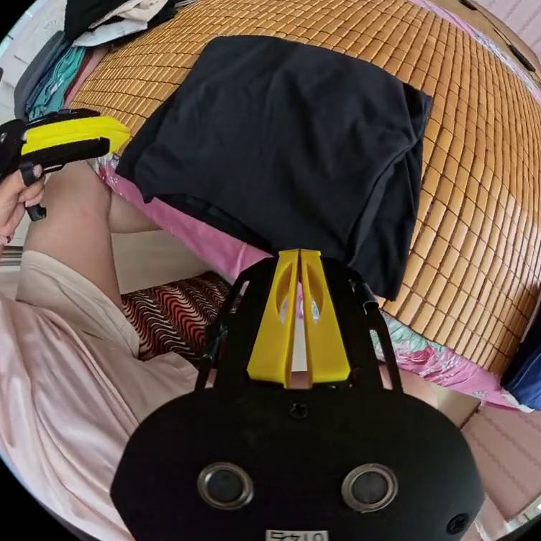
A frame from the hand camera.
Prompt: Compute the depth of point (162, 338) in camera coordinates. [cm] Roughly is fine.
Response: 31 cm

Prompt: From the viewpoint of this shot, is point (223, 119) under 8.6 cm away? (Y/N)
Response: N

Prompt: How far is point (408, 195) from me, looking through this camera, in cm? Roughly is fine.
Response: 18 cm

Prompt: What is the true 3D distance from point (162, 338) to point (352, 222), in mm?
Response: 339 mm

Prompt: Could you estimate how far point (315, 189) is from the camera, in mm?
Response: 202 mm

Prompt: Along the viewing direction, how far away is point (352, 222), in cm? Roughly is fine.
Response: 20 cm

